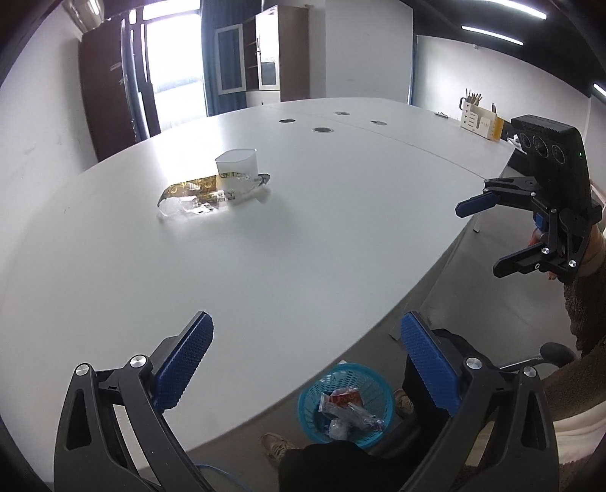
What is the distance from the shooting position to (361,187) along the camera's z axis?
1.195 ft

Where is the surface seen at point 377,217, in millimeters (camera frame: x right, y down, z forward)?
(98, -46, 303)

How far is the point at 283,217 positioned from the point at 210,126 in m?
0.749

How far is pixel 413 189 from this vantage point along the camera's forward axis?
36.4 cm

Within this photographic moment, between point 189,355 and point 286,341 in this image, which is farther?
point 286,341

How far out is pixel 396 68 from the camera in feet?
7.476

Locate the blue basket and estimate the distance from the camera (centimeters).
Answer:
(345, 401), 62.3 centimeters

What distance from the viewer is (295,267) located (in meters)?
0.242

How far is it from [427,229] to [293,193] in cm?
20.4

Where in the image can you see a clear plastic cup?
(237, 167)

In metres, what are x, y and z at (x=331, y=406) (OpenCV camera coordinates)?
(0.083, 0.489, 0.621)

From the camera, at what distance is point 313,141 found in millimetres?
543

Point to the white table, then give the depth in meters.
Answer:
[265,246], 0.267 meters

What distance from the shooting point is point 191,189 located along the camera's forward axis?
321mm

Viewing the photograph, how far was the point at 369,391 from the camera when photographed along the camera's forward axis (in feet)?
2.061

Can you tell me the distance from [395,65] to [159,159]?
10.741 feet

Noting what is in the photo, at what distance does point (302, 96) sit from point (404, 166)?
227.6 cm

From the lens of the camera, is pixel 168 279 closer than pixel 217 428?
No

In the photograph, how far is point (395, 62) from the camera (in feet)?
7.225

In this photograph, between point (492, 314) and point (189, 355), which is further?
point (492, 314)
